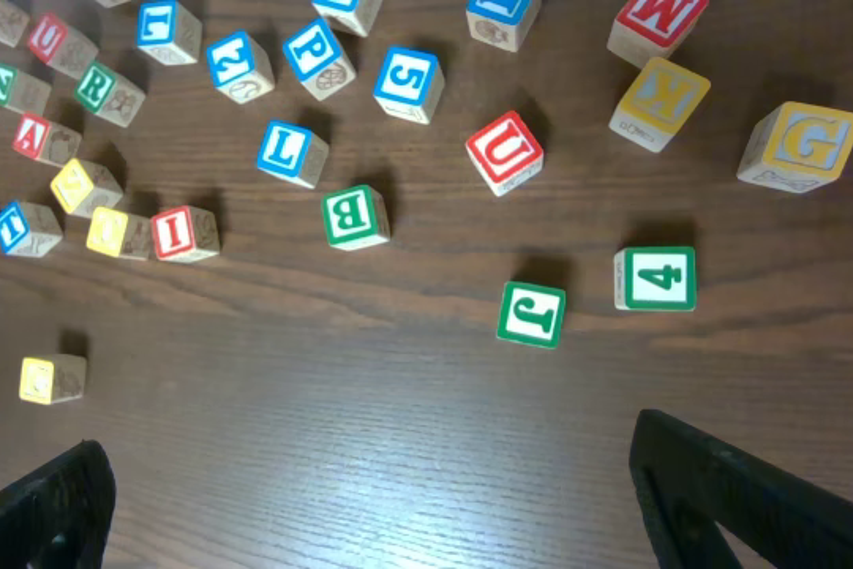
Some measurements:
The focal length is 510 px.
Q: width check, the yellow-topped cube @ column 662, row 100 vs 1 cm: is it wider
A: yes
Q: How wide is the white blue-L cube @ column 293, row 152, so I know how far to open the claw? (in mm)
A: The white blue-L cube @ column 293, row 152: about 39 mm.
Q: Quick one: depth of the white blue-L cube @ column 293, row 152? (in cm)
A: Somewhere near 30.7 cm.
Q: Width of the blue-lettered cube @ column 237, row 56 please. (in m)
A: Looks like 0.039 m.
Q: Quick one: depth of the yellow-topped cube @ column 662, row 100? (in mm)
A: I'd say 245 mm.
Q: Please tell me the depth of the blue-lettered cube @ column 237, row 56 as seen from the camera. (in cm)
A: It's 32.3 cm away.
